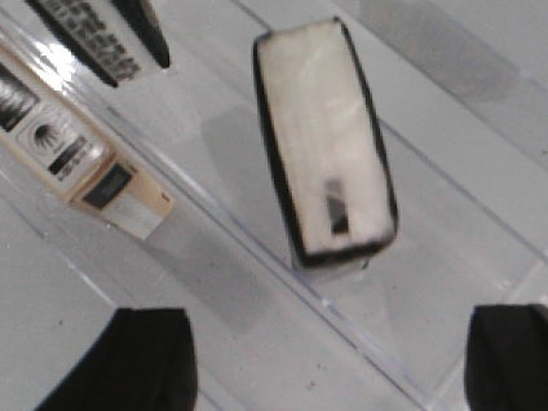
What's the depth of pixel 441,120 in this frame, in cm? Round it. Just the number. 30
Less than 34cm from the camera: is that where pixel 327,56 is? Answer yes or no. Yes
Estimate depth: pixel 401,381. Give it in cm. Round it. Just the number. 28
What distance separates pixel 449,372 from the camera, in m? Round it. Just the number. 0.28
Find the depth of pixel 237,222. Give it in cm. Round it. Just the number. 29
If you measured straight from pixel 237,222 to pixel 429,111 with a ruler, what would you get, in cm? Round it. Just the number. 11
